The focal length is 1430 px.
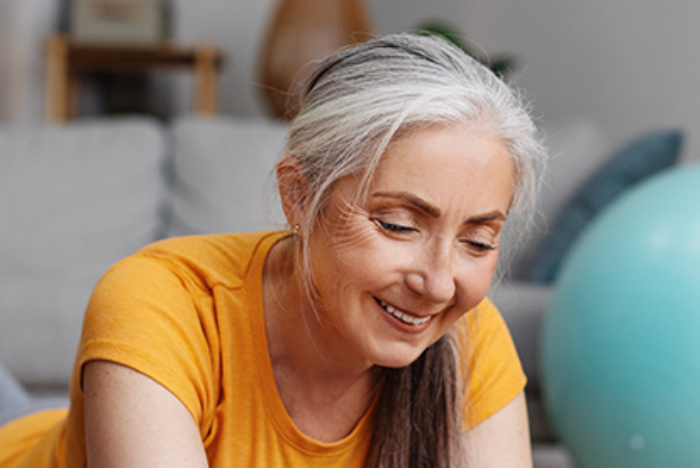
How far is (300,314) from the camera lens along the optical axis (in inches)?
50.5

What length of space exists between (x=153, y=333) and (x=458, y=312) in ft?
0.84

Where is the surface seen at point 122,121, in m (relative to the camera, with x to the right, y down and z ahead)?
(-0.66, -0.32, 4.18)

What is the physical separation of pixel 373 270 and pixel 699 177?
155 centimetres

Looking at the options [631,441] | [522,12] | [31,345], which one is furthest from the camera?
[522,12]

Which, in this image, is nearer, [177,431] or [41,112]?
[177,431]

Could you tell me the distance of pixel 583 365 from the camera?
2.46 m

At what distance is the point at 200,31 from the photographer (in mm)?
5948

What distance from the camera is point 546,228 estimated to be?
347 centimetres

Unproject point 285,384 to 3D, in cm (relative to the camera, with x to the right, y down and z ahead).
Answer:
(-6, 14, 130)

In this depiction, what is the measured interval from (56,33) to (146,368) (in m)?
4.66

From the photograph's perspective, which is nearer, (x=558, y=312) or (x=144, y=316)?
(x=144, y=316)

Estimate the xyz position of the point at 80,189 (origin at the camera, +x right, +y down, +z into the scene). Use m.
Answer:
(-0.74, -0.12, 3.98)

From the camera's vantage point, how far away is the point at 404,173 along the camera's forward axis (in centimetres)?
112

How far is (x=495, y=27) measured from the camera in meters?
5.18

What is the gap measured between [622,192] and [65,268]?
149 centimetres

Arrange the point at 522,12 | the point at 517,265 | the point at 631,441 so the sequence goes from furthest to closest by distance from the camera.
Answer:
the point at 522,12, the point at 517,265, the point at 631,441

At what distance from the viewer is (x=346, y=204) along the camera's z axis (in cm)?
115

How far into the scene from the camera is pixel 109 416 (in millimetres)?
1159

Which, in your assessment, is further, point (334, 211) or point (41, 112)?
point (41, 112)

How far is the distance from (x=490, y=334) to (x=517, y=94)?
26cm

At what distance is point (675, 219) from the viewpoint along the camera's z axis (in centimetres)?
246

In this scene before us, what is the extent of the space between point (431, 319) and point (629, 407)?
1280 mm
